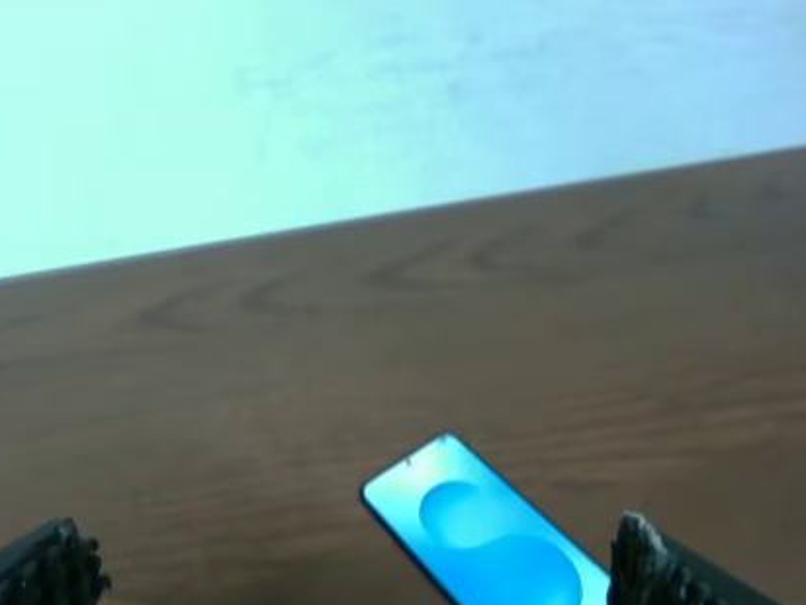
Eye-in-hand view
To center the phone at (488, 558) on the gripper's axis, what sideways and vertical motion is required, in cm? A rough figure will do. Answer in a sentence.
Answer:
Move the gripper 7 centimetres right and 18 centimetres down.
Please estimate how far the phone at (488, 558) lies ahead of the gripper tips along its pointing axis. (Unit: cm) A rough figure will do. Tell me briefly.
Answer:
18 centimetres along the approach axis.
